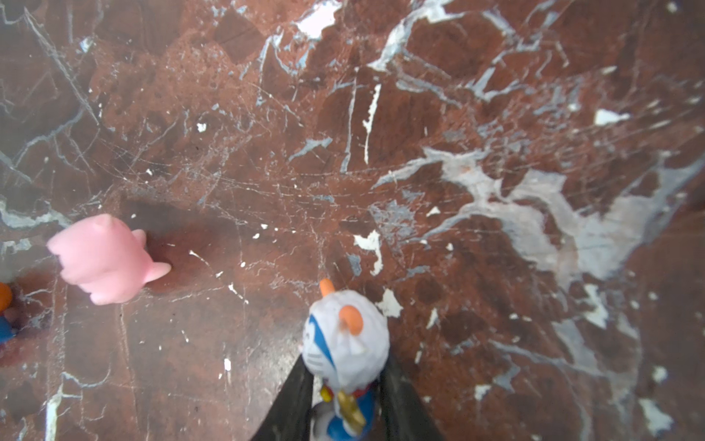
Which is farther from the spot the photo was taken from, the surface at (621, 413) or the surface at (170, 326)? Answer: surface at (170, 326)
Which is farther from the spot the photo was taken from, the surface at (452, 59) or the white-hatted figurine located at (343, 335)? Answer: surface at (452, 59)
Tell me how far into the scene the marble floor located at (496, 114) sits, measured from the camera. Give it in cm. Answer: 9.2
